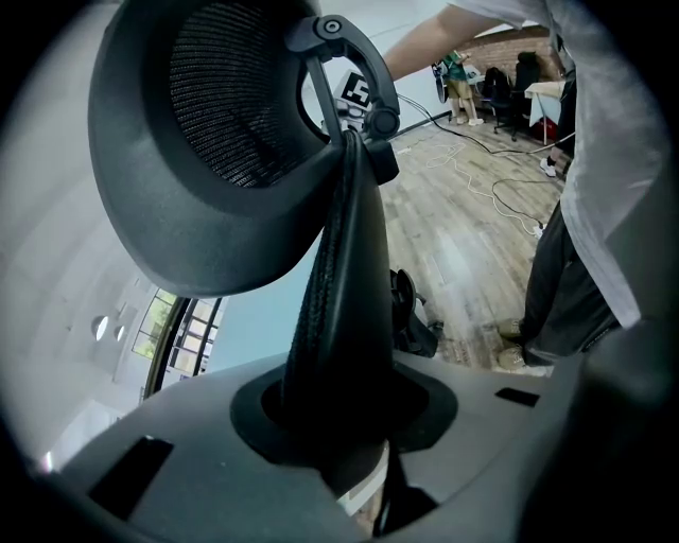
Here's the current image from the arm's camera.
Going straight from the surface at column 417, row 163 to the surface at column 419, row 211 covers 1.38m.
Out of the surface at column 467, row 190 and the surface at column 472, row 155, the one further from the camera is the surface at column 472, row 155.
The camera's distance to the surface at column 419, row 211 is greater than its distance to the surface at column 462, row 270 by 0.60m.
